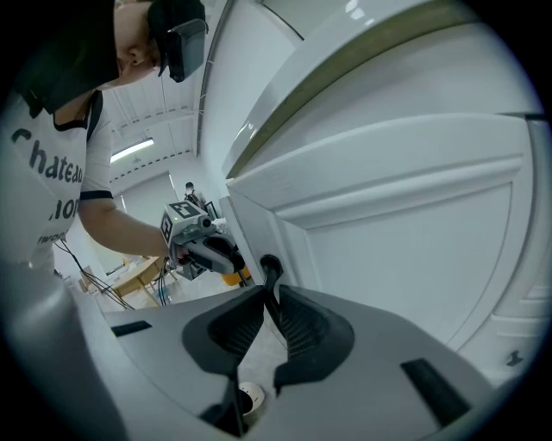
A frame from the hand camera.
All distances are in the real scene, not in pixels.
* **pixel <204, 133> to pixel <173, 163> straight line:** 182 cm
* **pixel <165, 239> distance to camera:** 23 cm
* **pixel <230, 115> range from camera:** 116 cm
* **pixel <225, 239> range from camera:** 25 cm
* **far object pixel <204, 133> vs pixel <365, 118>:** pixel <204, 133>
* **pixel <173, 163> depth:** 312 cm
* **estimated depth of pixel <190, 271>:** 25 cm
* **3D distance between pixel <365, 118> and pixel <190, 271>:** 39 cm
